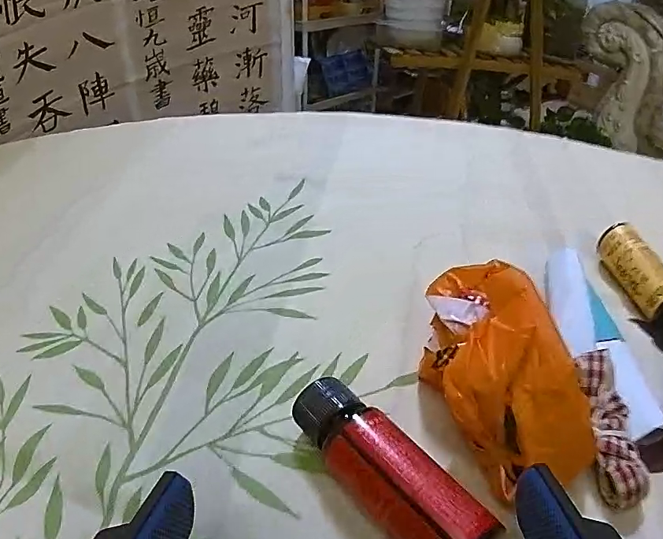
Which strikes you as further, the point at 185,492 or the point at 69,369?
the point at 69,369

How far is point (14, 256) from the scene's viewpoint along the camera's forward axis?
0.235 metres

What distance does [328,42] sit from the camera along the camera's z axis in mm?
1258

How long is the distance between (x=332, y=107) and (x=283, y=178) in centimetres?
116.7

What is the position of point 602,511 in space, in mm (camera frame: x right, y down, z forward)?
(87, 74, 122)

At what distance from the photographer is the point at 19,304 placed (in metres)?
0.202

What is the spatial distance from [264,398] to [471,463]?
73 millimetres

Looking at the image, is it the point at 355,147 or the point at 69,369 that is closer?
the point at 69,369

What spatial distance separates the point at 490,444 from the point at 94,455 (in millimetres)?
128

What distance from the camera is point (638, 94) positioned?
3.995ft

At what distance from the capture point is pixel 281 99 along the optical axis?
3.284 feet

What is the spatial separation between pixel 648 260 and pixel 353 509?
0.173m

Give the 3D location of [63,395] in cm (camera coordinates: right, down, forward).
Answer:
(-10.3, 4.4, 16.0)

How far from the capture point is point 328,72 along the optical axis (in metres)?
1.301

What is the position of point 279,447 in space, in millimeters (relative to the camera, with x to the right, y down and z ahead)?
(-17, 56, 145)

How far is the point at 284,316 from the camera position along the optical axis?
0.192 metres

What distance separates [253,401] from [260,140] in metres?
0.216

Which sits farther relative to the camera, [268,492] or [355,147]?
[355,147]

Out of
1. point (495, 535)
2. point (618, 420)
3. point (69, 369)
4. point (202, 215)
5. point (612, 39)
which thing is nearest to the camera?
point (495, 535)

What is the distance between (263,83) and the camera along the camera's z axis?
0.960 metres

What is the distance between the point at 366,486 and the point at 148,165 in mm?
262

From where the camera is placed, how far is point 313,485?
0.134 meters

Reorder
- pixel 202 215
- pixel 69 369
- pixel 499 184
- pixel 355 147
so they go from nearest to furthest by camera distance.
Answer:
1. pixel 69 369
2. pixel 202 215
3. pixel 499 184
4. pixel 355 147
